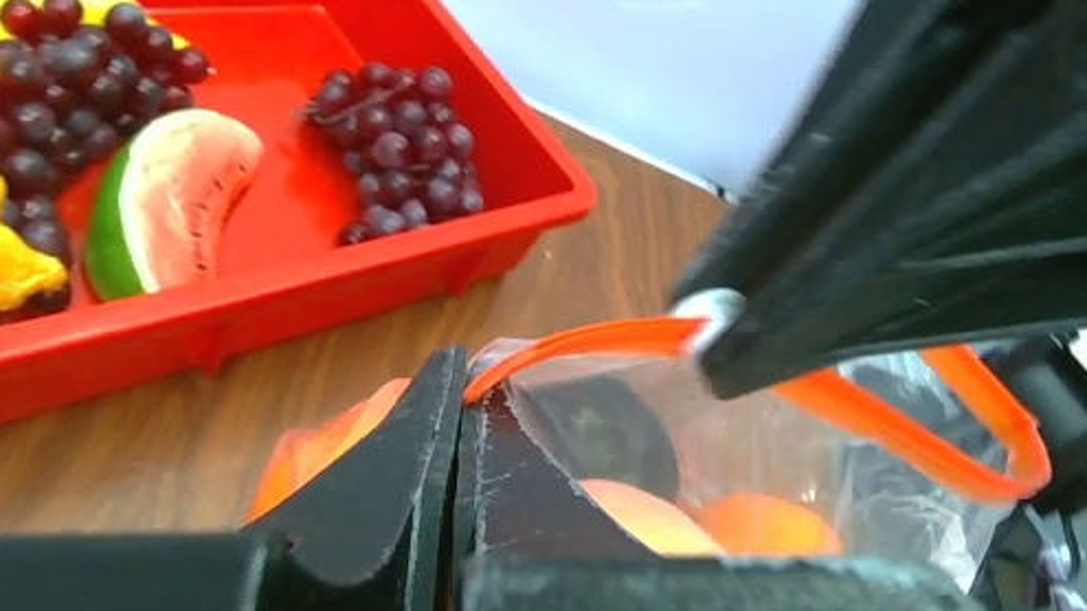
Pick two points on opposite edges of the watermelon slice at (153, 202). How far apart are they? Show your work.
Real size ≈ 6.2 cm
Endpoints: (101, 179), (221, 232)
Apparent size = √((221 - 101)² + (232 - 179)²) = 131 px
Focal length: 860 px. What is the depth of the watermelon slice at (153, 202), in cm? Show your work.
Depth = focal length · real size / apparent size = 860 · 6.2 / 131 = 40.7 cm
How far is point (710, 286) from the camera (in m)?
0.157
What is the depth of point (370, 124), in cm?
47.9
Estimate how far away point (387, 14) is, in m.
0.570
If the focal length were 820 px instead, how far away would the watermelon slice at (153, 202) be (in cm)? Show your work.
Depth = focal length · real size / apparent size = 820 · 6.2 / 131 = 38.8 cm
